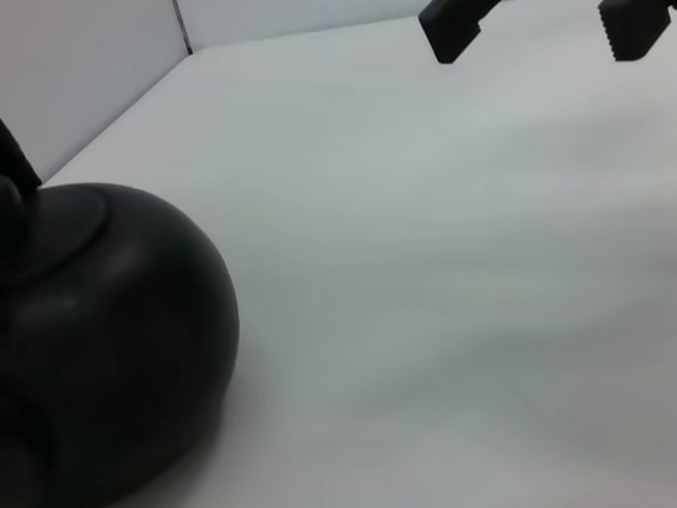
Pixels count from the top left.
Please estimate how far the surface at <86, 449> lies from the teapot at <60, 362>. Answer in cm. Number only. 2.8
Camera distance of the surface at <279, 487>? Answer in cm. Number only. 27.8
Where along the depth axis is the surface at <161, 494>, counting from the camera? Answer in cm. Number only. 28.7
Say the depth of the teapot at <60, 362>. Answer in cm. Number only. 24.5
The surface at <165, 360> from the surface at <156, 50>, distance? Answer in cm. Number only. 49.4
